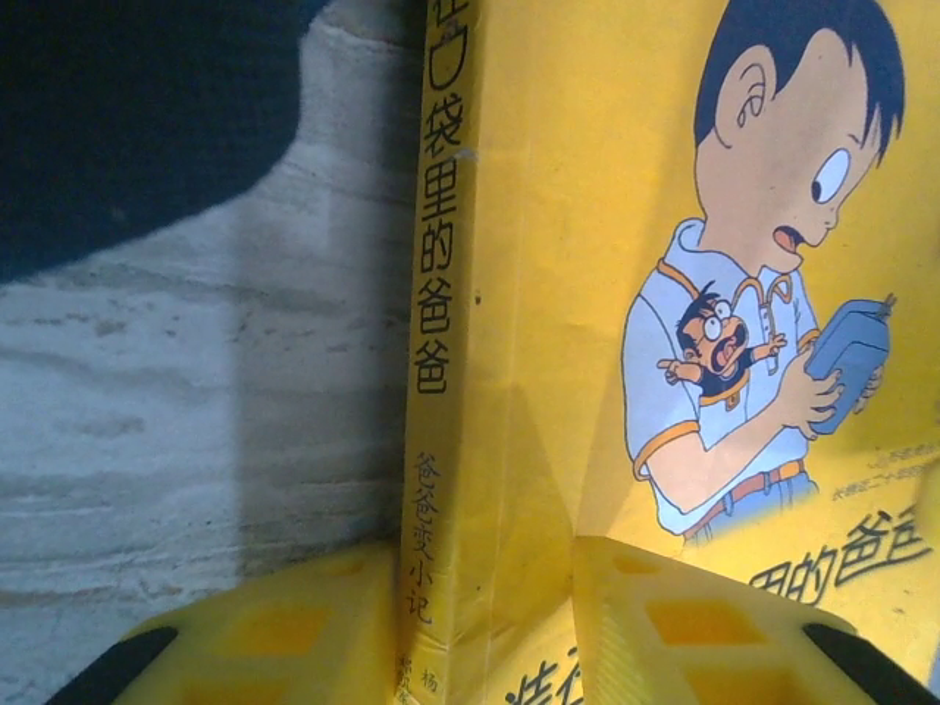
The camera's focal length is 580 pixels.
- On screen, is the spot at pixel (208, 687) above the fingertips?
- no
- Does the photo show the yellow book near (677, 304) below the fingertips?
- no
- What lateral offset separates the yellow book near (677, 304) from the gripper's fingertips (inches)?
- right: 1.2 inches
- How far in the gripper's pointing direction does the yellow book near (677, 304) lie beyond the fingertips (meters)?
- 0.017 meters
